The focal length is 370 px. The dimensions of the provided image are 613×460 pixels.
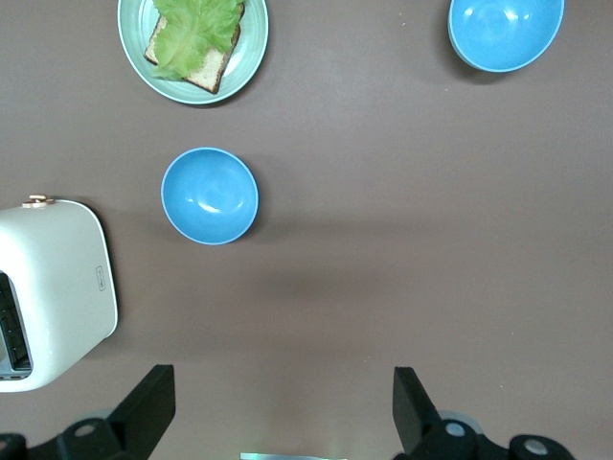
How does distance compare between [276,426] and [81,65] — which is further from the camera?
[276,426]

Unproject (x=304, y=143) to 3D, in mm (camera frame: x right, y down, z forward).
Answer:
(-8, -132, 540)

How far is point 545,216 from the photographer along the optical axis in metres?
0.55

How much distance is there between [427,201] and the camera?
0.55 meters

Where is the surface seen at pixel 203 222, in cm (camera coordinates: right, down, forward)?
(-15.8, -1.7, 55.4)

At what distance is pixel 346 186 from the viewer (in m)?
0.55

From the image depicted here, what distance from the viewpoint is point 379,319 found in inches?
23.61

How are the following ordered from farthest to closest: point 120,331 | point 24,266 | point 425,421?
point 120,331
point 24,266
point 425,421

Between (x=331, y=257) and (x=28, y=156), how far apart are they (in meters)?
0.49

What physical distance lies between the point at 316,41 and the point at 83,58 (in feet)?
1.09

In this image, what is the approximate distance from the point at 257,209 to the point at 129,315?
28.4cm

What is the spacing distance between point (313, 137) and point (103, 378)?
0.55 meters

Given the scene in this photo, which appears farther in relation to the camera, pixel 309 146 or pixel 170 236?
pixel 170 236

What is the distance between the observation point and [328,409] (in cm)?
64.3

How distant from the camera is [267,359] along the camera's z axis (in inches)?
24.58

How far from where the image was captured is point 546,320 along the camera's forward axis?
1.936 feet

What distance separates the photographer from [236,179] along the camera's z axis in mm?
546
